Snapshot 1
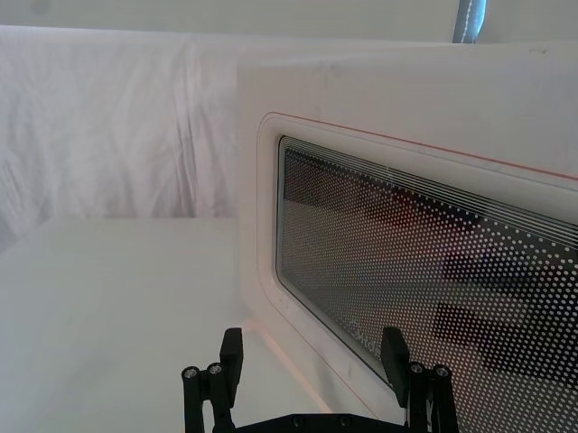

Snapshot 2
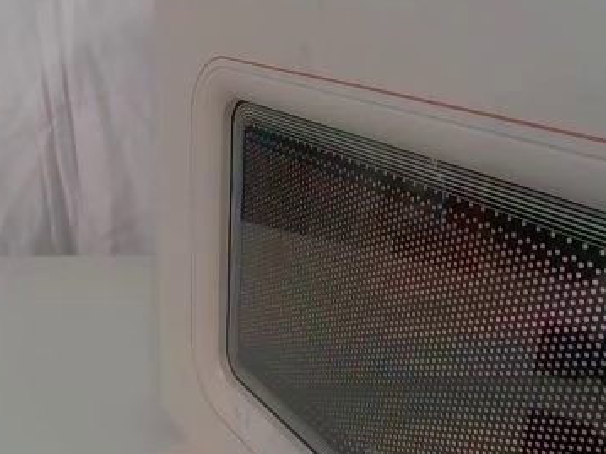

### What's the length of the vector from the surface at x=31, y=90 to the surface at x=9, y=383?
Looks like 32.3 cm.

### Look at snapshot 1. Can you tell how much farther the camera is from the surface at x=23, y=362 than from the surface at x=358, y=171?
That's about 11.9 cm.

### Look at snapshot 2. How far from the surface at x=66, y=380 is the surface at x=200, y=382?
That's roughly 14.9 cm.

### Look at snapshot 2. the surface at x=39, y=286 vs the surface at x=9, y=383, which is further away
The surface at x=39, y=286 is the more distant one.

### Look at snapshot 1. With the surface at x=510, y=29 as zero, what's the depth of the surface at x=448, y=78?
-71.6 cm, approximately.

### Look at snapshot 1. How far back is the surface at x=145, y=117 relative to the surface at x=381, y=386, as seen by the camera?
Just about 41.9 cm.

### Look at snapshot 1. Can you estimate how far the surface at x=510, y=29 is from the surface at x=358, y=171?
About 92.8 cm, straight-line.

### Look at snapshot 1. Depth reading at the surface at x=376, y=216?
It's about 20.0 cm away.

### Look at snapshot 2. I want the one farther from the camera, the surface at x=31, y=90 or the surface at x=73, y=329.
That's the surface at x=31, y=90.

